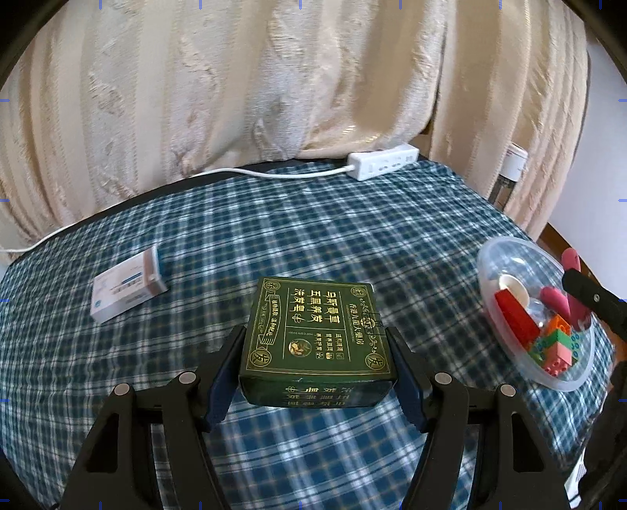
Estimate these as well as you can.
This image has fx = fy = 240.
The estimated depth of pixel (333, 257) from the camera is 10 inches.
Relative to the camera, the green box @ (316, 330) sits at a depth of 4 inches.
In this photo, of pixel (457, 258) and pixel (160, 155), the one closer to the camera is pixel (457, 258).
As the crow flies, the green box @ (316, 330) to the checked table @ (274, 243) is 7 inches.
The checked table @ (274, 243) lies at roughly 11 inches from the camera.
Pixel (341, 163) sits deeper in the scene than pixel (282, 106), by 5 inches.
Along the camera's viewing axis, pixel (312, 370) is 3 inches out.
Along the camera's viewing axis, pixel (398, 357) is 4 inches out.
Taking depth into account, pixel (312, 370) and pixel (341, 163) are 17 inches apart.
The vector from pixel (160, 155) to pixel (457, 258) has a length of 20 inches.
